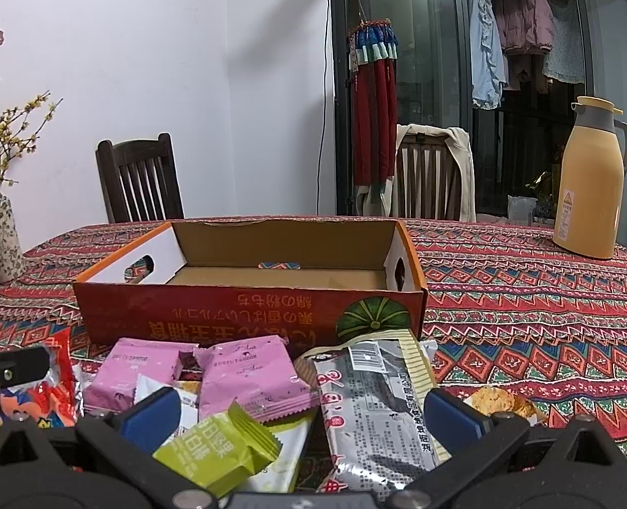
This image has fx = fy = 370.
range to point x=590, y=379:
25.6 centimeters.
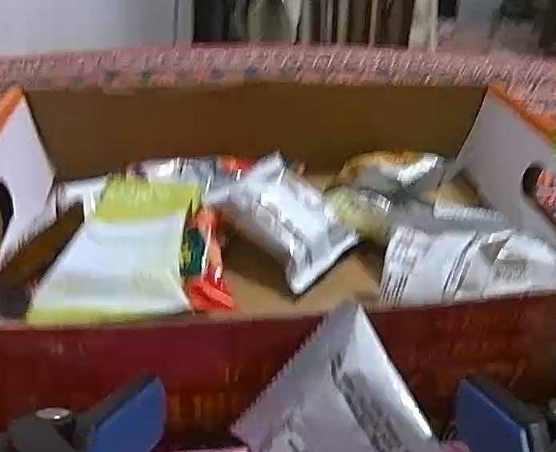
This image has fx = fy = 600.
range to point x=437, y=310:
19.5 centimeters.
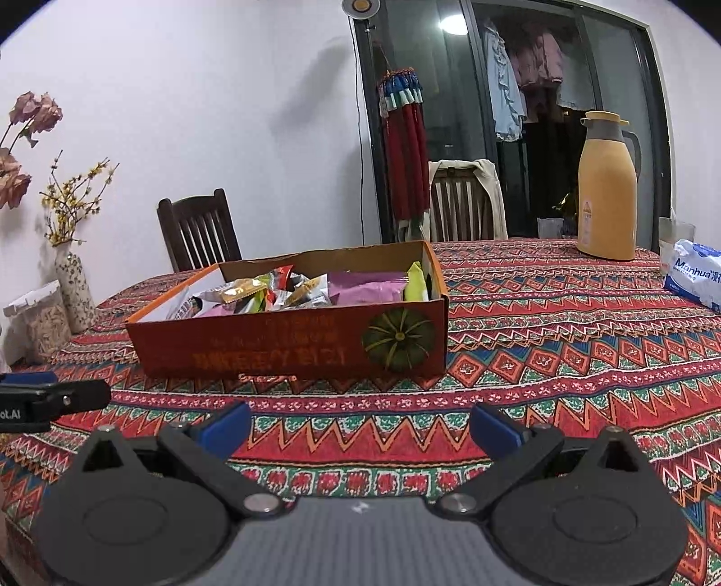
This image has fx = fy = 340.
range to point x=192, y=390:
30.0 centimeters.
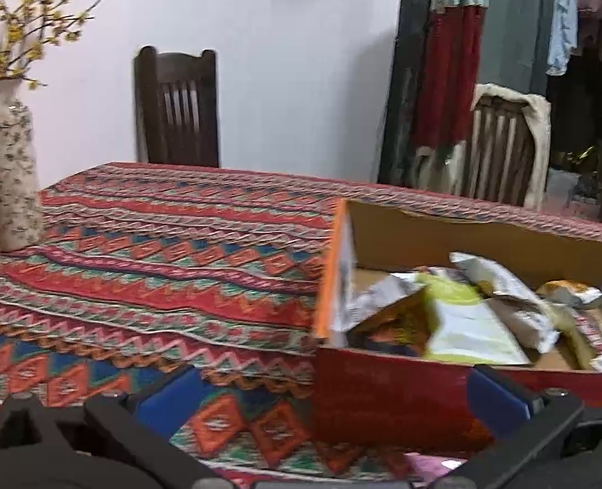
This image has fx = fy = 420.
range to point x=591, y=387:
17.6 centimeters.
